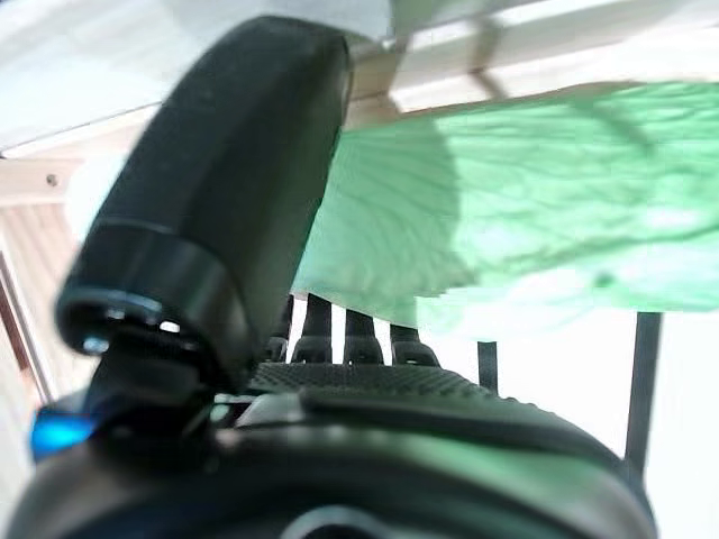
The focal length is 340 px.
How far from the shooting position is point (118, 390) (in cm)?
4.9

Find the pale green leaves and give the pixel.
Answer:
(495,213)
